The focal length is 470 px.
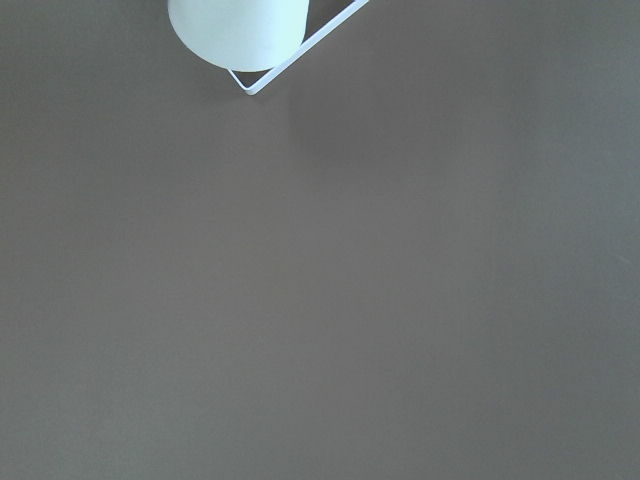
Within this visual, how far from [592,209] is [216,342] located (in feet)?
0.956

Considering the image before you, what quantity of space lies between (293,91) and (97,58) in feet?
0.492

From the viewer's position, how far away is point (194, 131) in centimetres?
34.6

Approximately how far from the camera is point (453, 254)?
33.9 cm

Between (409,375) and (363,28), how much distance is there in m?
0.255

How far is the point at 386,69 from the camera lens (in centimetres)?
33.4

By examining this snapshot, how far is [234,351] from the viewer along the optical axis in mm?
353

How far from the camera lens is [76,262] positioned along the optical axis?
35.7 cm

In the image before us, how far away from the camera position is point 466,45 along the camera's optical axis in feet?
1.082

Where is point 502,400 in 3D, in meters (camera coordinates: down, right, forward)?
(0.116, 0.134, 0.343)

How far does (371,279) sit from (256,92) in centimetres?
16.1

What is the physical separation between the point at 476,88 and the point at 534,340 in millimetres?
187

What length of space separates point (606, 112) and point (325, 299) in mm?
240

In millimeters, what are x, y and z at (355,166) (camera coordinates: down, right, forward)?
(-56, 26, 340)

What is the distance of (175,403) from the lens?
359mm

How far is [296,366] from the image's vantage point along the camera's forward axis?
35.1 centimetres

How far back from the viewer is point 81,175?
35.3 cm

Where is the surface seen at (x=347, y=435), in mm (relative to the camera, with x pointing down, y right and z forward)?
(146, 20, 352)
